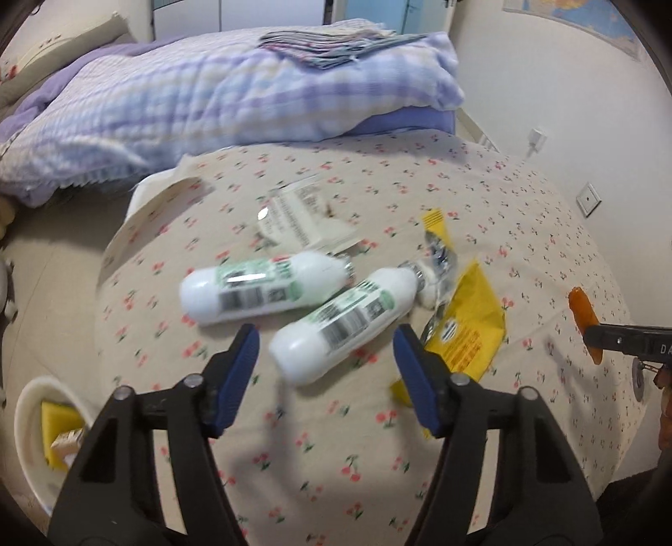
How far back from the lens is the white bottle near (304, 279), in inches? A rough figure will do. 6
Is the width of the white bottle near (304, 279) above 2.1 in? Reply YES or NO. NO.
